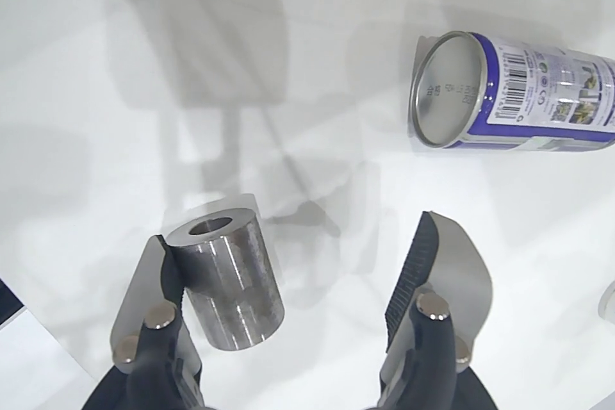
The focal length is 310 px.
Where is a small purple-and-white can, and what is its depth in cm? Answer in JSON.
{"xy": [480, 91], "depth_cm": 10.9}
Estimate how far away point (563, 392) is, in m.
0.268
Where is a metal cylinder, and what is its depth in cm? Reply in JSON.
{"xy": [224, 262], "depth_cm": 11.2}
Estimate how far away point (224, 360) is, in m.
0.178
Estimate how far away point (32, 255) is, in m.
0.138
